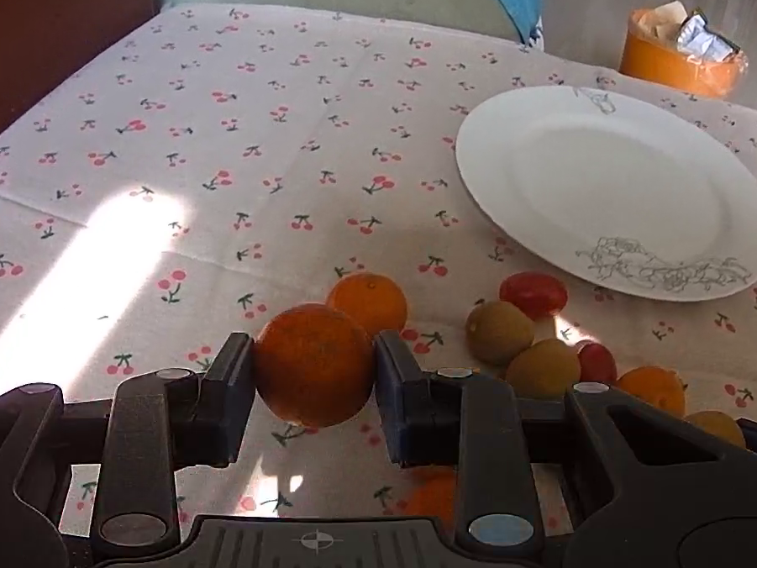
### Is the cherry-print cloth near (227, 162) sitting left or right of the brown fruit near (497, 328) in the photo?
left

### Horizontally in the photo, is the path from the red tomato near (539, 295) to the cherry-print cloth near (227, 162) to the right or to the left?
left

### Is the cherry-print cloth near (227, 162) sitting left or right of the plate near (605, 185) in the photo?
left

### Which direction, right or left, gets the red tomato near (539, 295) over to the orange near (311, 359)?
left

